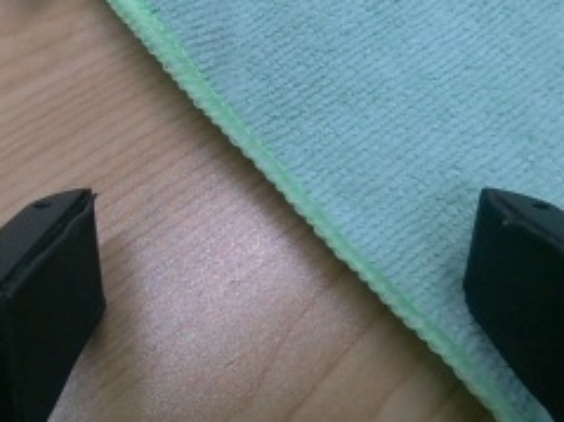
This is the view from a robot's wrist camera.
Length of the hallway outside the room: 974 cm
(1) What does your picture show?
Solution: A blue-green cloth with a light green stitched edge lies on a wood-grain surface, with two dark gripper fingers at the sides.
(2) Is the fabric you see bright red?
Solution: No, it's light blue-green.
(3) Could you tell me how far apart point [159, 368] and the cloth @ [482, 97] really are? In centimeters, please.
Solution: 8.7
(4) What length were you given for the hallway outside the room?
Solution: The hallway outside the room is 974 cm long.
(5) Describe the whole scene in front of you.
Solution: I'm looking closely at a wood-grain surface partly covered by a ribbed, blue-green cloth. The cloth's light green stitched edge runs diagonally from the upper left to the lower right. My two dark gripper fingers show at the left and right sides, and a soft sheen falls on the wood.
